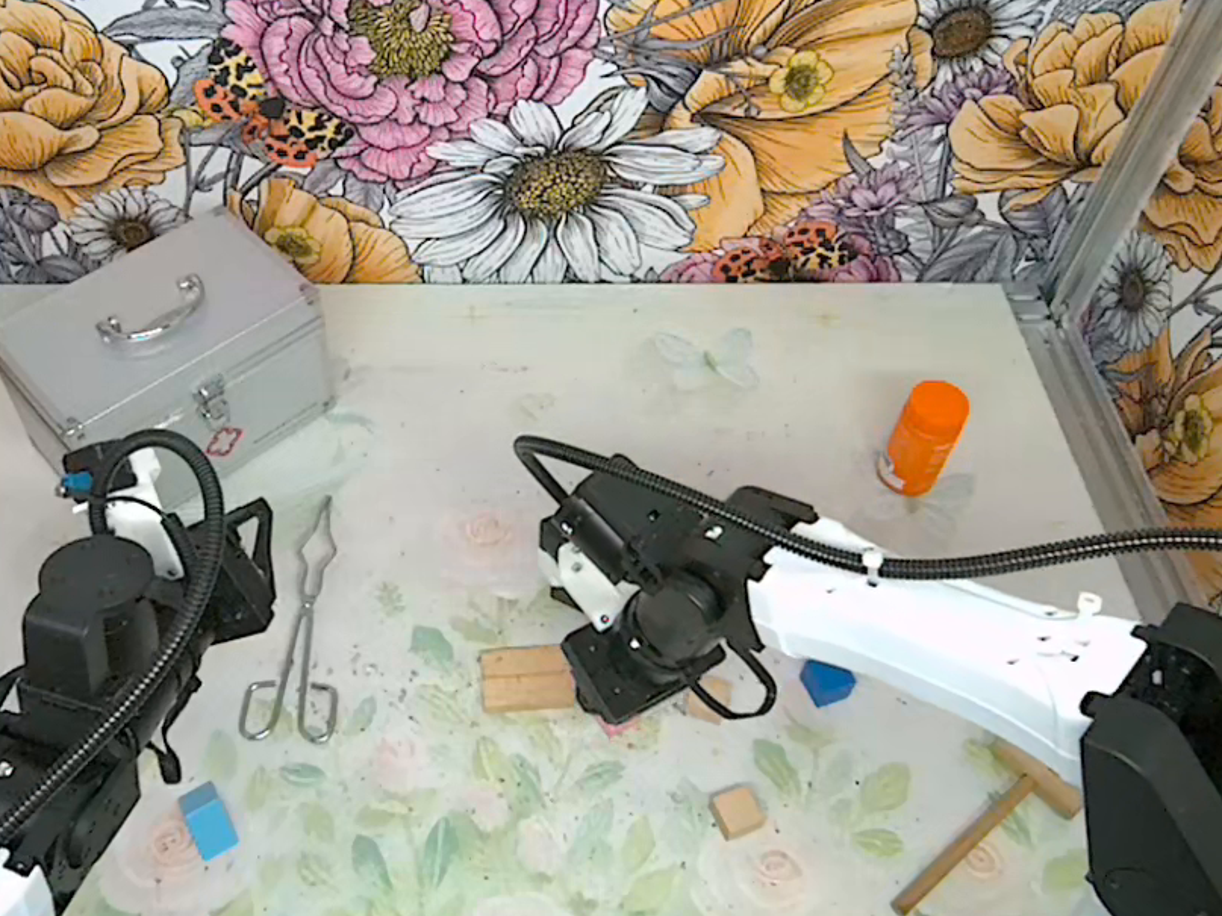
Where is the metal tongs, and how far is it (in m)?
(317, 698), 0.932 m
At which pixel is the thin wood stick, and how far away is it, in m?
(957, 848), 0.859 m
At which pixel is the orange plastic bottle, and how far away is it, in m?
(936, 414), 1.015 m
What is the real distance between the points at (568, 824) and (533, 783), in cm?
4.2
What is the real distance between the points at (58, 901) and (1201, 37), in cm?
111.7
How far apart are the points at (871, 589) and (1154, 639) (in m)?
0.12
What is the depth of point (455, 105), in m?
1.09
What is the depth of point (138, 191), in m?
1.17
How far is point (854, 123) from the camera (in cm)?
111.4
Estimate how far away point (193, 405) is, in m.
0.99
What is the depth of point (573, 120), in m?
1.11
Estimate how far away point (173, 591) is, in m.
0.68
